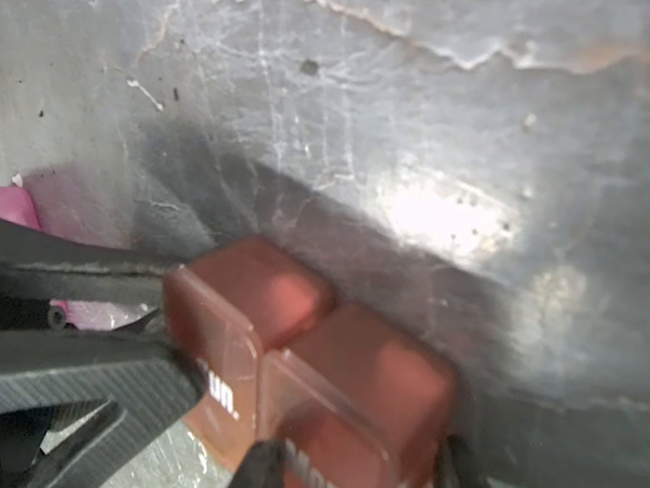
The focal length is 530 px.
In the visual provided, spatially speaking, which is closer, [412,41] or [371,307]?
[412,41]

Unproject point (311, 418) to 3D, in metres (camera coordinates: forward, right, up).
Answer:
(0.091, -0.002, -0.026)

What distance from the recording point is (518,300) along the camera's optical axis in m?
0.080

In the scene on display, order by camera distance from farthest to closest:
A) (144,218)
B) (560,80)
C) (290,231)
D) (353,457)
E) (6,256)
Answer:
(144,218) → (6,256) → (290,231) → (353,457) → (560,80)

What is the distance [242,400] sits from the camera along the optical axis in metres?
0.103

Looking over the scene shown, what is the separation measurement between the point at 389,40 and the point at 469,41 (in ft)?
0.045

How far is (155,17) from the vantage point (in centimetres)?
11.7

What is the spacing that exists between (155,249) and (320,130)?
0.266 feet

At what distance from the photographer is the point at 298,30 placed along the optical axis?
90 millimetres

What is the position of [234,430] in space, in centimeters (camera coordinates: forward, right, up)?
(10.9, -1.7, -3.3)

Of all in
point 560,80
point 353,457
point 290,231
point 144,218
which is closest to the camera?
point 560,80

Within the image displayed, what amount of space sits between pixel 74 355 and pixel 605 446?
0.308ft

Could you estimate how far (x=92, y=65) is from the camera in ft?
0.473

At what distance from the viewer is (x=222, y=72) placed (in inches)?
4.25

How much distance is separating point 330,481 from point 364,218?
4.1cm

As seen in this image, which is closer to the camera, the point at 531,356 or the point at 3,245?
the point at 531,356

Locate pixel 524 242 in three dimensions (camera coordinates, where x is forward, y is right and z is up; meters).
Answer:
(0.076, 0.029, 0.000)

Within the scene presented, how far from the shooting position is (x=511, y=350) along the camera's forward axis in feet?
0.278

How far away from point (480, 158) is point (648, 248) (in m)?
0.024

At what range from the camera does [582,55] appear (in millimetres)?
60

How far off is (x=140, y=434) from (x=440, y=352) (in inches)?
2.56

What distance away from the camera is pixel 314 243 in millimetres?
108

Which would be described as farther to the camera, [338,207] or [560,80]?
[338,207]
